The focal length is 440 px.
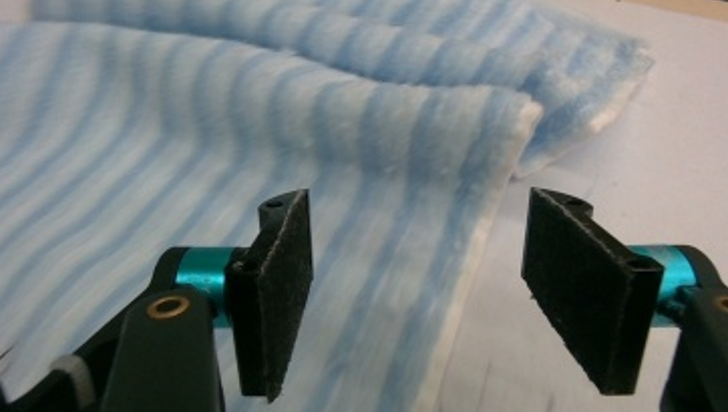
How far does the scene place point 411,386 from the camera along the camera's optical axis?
0.132 meters

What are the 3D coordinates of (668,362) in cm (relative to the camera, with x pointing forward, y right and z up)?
(13.5, 9.7, -5.0)

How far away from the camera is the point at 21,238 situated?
16.4cm

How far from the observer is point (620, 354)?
0.230 feet

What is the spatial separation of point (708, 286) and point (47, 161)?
226 mm

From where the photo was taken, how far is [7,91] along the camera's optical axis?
0.214 meters

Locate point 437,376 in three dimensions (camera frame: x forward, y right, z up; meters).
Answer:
(0.134, 0.023, -0.053)

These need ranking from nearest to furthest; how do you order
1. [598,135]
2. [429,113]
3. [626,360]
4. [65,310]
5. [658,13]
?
[626,360], [65,310], [429,113], [598,135], [658,13]

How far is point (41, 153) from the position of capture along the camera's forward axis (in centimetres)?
19.0

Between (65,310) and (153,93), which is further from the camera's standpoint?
(153,93)

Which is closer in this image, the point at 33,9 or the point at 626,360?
the point at 626,360

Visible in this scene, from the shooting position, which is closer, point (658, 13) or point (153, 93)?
point (153, 93)

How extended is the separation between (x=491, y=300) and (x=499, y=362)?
0.070ft

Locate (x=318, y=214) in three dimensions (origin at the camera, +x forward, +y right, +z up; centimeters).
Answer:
(17.1, -1.7, -0.3)

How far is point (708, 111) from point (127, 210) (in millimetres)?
269

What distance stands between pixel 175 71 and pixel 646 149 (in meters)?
0.218

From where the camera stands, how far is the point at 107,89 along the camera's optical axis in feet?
0.704

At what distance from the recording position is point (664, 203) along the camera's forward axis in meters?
0.175

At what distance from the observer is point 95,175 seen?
0.599 ft

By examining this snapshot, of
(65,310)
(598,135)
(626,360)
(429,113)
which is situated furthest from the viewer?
(598,135)

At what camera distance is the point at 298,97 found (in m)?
0.187

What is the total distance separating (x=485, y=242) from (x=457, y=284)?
0.071ft
